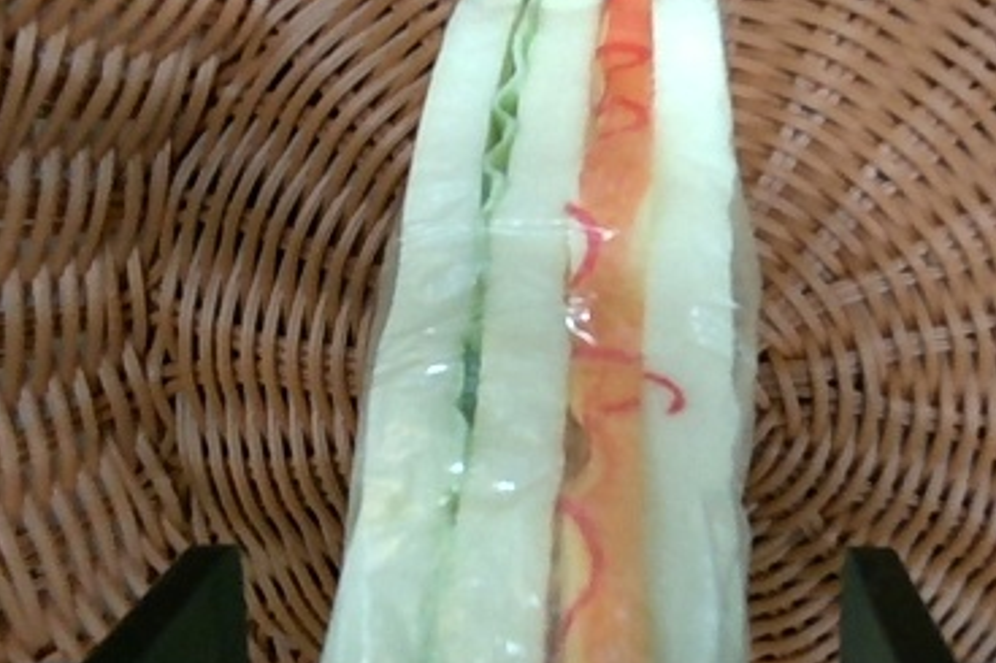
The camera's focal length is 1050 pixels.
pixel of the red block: No red block in this image.
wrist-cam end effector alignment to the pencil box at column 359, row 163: Not found.
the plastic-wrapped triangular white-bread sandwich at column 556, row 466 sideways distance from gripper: Right: 0.003 m.
